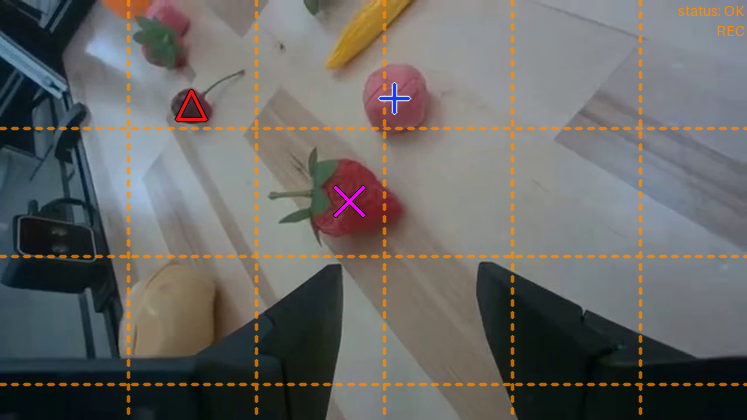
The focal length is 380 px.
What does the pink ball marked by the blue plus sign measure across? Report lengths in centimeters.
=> 2.7 cm
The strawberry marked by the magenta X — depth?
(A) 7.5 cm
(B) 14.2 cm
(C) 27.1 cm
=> (B) 14.2 cm
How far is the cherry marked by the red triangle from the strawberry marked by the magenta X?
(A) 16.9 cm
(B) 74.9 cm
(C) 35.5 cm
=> (A) 16.9 cm
